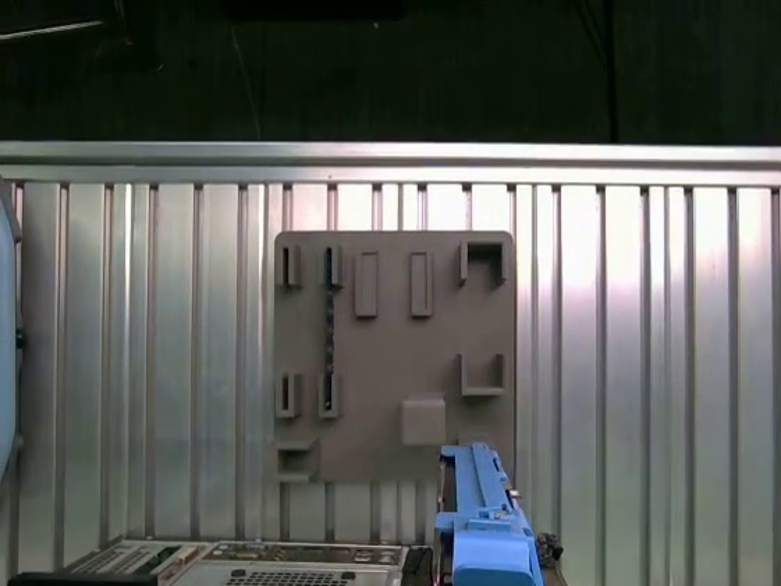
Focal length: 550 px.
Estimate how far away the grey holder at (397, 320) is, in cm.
47.2
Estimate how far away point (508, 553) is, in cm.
12.4
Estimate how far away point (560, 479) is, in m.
0.481
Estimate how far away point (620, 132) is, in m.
1.261
